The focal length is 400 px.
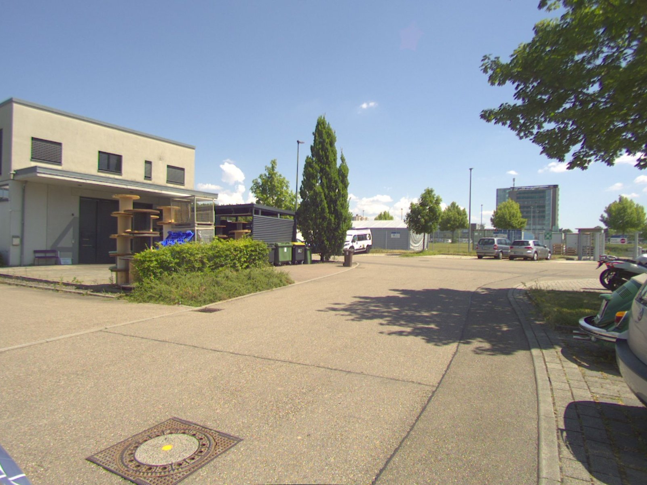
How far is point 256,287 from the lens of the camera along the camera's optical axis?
11.6 m

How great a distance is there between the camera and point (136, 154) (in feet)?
91.2

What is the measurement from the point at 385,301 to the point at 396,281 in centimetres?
549

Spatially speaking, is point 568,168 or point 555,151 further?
point 568,168

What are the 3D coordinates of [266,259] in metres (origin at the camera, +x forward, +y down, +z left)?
(14.31, 0.58, 2.03)

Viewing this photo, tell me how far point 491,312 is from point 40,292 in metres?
13.5

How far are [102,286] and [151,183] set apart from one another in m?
17.3

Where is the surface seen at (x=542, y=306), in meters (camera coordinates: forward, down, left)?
(8.29, 1.24, -4.37)

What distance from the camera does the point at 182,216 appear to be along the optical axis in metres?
13.0

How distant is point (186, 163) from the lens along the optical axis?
31.4 metres

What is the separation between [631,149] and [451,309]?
6445 mm

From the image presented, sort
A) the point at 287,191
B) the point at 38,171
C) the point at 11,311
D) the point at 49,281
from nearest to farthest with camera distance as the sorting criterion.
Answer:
the point at 11,311 → the point at 49,281 → the point at 38,171 → the point at 287,191

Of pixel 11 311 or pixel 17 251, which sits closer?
pixel 11 311

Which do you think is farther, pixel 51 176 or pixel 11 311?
pixel 51 176

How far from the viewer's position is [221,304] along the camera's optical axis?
31.9ft

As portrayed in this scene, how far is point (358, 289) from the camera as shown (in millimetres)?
12712

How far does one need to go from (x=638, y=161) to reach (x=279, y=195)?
2460 cm

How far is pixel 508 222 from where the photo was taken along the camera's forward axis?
3176 inches

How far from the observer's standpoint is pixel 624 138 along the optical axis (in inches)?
364

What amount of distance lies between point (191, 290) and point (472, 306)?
6551 mm

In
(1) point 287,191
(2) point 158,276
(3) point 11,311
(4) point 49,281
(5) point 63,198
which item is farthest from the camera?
(1) point 287,191

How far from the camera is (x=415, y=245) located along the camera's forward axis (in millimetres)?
56338

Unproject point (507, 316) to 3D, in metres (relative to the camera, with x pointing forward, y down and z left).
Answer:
(7.99, 1.40, -3.54)
